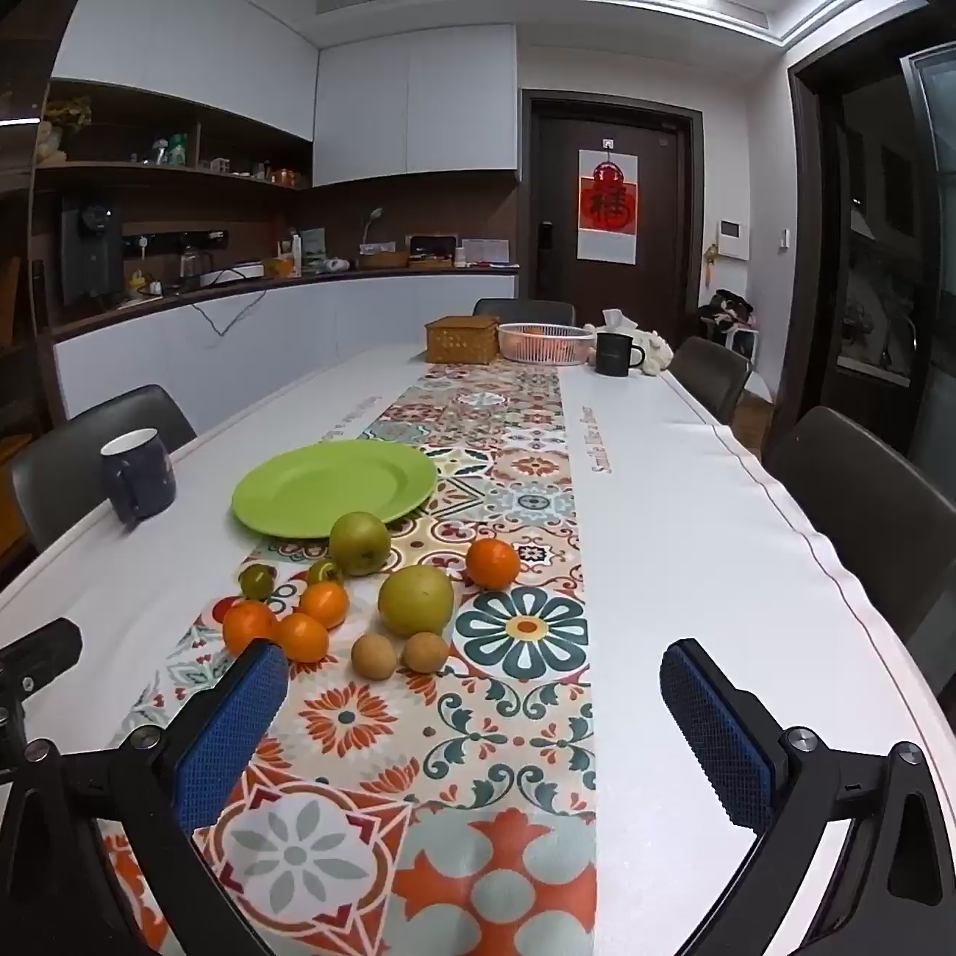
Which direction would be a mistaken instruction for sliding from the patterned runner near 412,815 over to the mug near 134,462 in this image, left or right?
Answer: right
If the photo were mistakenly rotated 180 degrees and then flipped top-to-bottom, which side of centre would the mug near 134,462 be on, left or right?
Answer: right
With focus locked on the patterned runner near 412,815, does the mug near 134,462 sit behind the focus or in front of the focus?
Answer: behind the focus
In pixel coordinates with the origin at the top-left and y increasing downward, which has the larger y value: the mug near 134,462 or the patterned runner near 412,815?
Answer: the patterned runner
